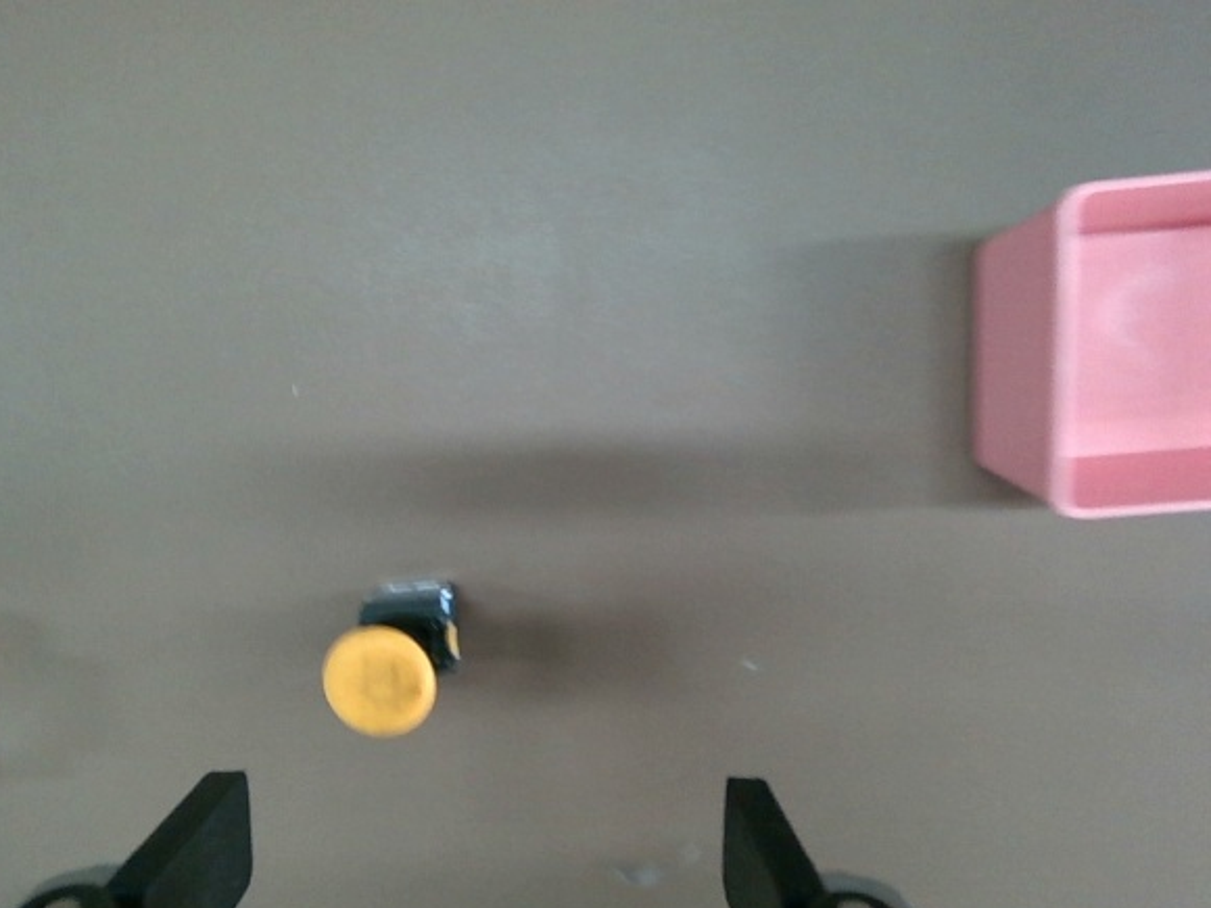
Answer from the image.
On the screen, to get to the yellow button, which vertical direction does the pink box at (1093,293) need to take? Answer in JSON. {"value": "down"}
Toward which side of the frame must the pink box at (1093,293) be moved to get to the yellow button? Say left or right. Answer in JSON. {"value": "left"}
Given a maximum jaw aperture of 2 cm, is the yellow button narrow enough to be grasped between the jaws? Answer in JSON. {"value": false}
